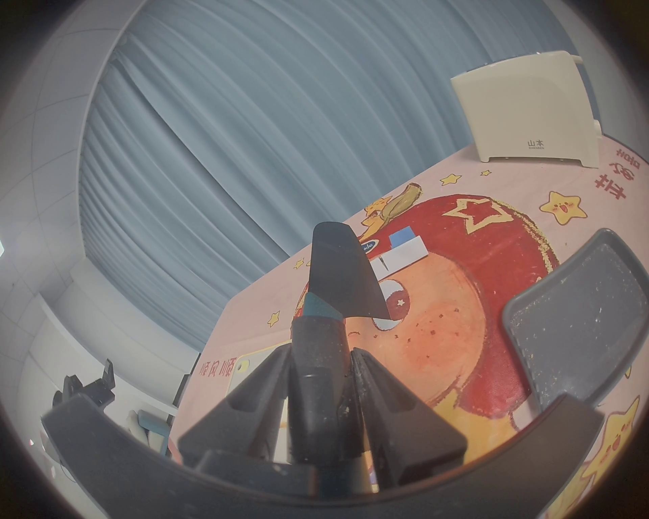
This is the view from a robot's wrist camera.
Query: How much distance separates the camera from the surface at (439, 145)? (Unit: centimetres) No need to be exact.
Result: About 68 centimetres
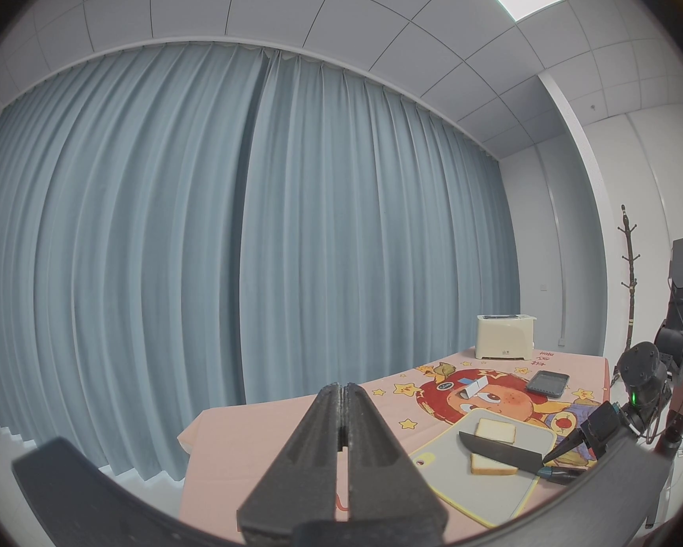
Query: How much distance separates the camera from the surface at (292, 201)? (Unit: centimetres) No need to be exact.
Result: About 102 centimetres
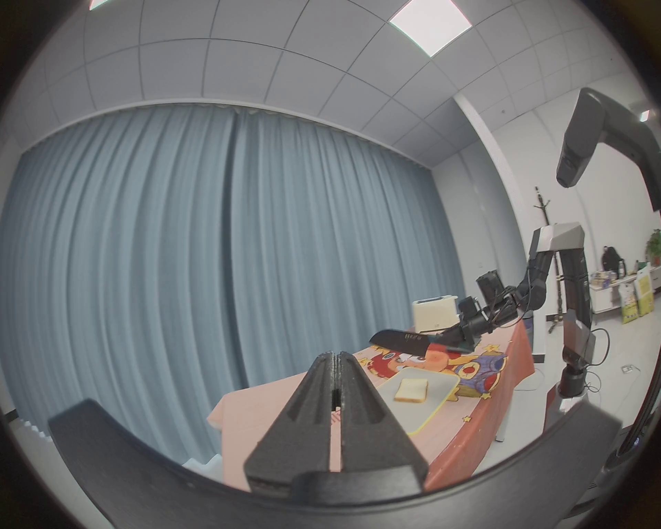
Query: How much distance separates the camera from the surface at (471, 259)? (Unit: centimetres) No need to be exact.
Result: About 242 centimetres
